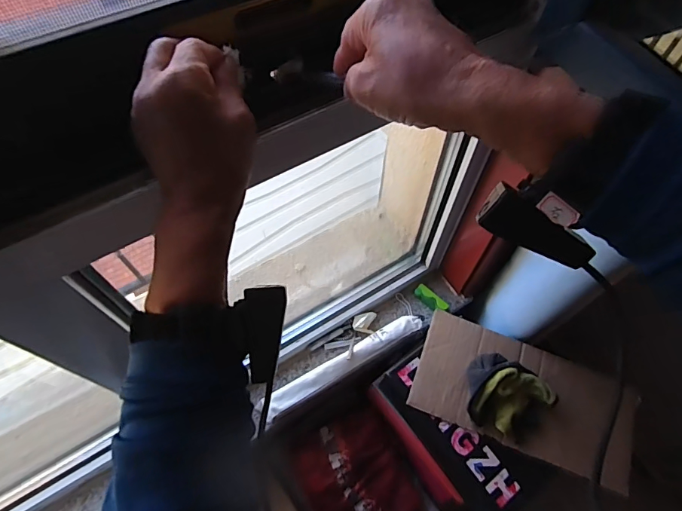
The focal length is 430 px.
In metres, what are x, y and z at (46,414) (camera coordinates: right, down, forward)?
(-0.553, 0.300, 0.801)

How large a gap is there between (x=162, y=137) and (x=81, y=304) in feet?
0.633

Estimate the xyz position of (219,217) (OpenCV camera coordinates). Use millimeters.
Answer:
(-85, -26, 304)

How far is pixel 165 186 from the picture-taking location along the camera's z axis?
31.7 centimetres

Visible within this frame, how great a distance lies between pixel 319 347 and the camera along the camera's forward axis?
840 mm

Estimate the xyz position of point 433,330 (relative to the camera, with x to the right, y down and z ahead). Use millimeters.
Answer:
(169, 138, 765)

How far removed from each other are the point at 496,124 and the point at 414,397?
56.7 cm

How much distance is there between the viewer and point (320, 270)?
928mm

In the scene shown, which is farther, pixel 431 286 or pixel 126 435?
pixel 431 286

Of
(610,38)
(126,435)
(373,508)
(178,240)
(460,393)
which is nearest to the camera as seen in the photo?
(126,435)

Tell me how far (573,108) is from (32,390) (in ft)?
3.158

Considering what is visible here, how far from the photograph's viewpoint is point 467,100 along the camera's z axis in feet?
0.769

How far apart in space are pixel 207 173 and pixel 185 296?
0.282ft

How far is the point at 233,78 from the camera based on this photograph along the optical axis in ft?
1.093

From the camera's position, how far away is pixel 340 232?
3.371 ft

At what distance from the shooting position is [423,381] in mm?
717

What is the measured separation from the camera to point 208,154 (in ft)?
0.972

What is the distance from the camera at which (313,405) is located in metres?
0.895

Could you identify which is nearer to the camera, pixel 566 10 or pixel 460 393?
pixel 566 10

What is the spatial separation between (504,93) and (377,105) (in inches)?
3.10

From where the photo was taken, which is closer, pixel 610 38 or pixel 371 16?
pixel 371 16

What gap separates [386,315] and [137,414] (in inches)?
26.17

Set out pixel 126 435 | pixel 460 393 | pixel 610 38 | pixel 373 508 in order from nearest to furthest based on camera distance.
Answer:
pixel 126 435 < pixel 610 38 < pixel 460 393 < pixel 373 508
